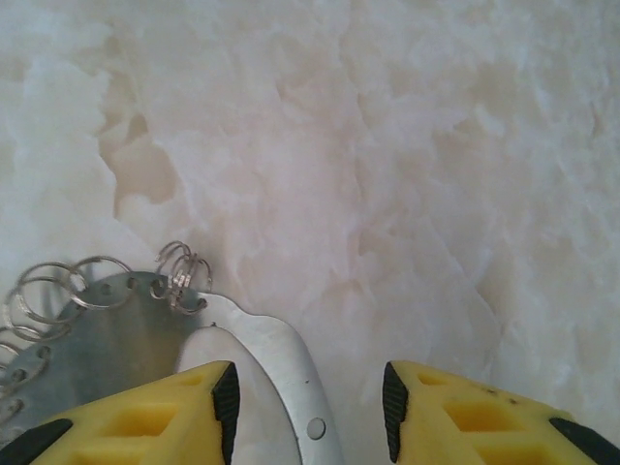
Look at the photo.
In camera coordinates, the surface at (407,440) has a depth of 3 inches.
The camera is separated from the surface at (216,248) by 6 inches.
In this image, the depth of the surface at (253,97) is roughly 7 inches.
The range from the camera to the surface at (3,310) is 5 inches.
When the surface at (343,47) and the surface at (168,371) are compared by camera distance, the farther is the surface at (343,47).
